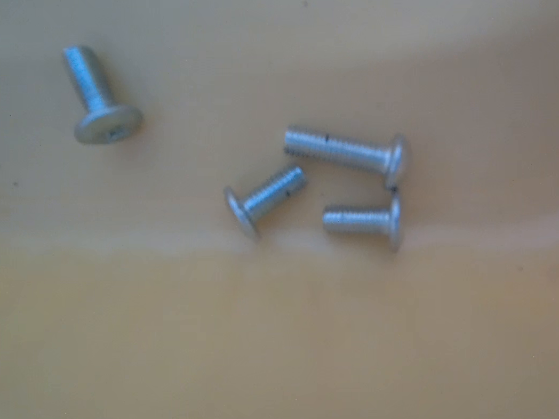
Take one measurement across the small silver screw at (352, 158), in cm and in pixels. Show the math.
True span ≈ 2.3 cm
Endpoints: (287, 153), (408, 163)
Apparent span = √((408 - 287)² + (163 - 153)²) = 121 px
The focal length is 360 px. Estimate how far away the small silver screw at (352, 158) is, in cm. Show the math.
Distance = focal length × true span / apparent span = 360 × 2.3 / 121 = 6.8 cm
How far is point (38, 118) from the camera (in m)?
0.071
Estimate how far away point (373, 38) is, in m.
0.064
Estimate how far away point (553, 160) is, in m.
0.069
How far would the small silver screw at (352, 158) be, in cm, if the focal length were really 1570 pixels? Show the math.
Distance = focal length × true span / apparent span = 1570 × 2.3 / 121 = 29.8 cm
